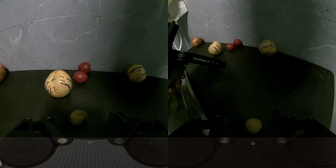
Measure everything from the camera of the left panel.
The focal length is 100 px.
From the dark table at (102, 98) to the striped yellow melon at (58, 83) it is 3.8 inches.
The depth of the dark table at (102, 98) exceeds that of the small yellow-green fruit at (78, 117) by 2.2 inches.
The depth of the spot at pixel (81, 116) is 5.7 inches.
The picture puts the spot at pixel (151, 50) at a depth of 7.9 inches.
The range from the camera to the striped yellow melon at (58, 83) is 6.4 inches.
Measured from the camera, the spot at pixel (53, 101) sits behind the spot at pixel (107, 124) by 1.2 inches.
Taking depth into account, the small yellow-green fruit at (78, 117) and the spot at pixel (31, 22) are 8.8 inches apart.
